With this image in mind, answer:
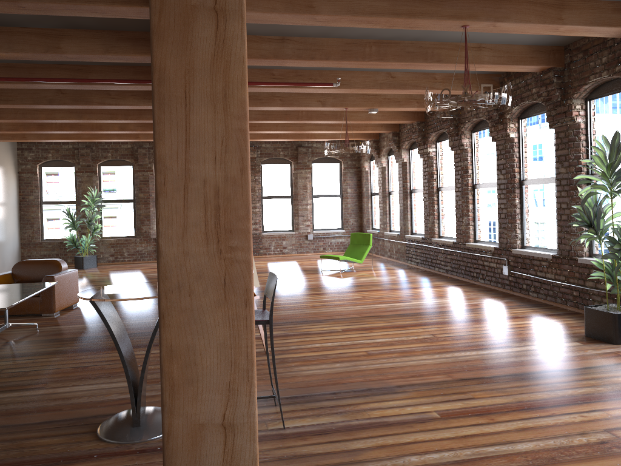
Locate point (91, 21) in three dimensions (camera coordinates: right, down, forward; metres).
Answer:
(-2.24, -1.91, 5.49)

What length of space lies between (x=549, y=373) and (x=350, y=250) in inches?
303

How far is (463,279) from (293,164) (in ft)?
23.3

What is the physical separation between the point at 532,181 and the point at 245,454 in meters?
7.26

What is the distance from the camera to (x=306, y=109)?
9.40 meters

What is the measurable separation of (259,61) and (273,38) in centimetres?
30

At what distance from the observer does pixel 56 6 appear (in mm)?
4379

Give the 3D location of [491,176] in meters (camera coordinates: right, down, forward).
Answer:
(3.08, -0.54, 9.13)

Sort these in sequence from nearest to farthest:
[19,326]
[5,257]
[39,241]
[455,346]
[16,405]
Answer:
[16,405]
[455,346]
[19,326]
[5,257]
[39,241]

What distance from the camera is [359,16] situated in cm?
481

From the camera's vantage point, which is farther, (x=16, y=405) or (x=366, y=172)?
(x=366, y=172)

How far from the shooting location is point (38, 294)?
24.6 feet

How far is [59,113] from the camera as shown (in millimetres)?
9781

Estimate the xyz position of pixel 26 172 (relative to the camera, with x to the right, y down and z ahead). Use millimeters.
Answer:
(-7440, -948, 14098)

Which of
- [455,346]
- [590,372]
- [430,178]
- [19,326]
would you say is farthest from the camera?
[430,178]

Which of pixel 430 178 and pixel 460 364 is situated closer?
pixel 460 364

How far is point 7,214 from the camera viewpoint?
13229mm

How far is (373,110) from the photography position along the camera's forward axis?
31.1ft

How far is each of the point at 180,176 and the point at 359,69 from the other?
6.51 metres

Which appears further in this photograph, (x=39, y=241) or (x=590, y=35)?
(x=39, y=241)

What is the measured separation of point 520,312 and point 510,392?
10.0 feet

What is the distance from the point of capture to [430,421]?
3552mm

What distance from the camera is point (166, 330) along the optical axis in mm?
1635
